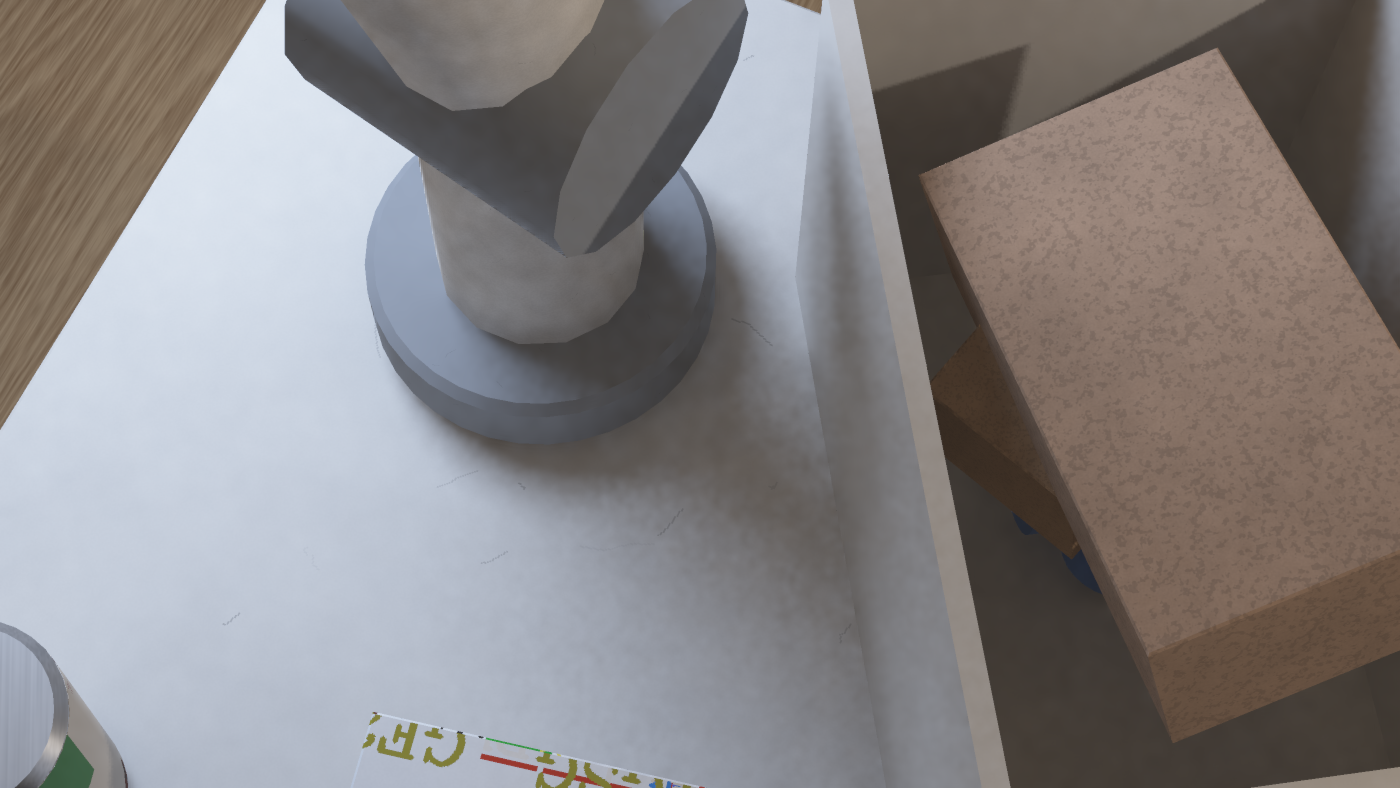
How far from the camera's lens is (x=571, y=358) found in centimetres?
97.9

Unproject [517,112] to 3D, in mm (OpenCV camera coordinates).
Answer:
(-59, -90, 798)

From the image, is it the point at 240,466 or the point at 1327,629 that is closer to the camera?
the point at 1327,629

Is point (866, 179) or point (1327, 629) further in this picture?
point (866, 179)

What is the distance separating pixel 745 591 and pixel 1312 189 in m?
0.269

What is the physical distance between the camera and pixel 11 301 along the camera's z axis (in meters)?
1.920

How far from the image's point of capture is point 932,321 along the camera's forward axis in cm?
102.2

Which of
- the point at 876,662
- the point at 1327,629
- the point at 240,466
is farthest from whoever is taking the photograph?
the point at 240,466

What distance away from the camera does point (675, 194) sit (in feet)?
3.312

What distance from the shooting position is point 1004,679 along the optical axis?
3.147 ft

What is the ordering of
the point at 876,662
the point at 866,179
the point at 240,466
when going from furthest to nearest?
the point at 240,466 → the point at 876,662 → the point at 866,179

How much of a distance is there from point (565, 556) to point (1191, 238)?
1.009ft

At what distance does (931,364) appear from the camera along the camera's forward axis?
1014mm

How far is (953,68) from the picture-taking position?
88.2 cm

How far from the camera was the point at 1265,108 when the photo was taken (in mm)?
942

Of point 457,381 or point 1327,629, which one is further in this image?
point 457,381

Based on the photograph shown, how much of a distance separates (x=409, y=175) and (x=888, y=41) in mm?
241

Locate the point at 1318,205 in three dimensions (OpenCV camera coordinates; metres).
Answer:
(0.236, -0.072, 0.947)

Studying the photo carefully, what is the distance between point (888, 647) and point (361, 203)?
31.5 centimetres

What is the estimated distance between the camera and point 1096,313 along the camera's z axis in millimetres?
781

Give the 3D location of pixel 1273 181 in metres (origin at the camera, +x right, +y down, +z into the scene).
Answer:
(0.183, -0.068, 0.790)

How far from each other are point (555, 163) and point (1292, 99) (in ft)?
1.008

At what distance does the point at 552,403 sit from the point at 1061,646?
0.220m
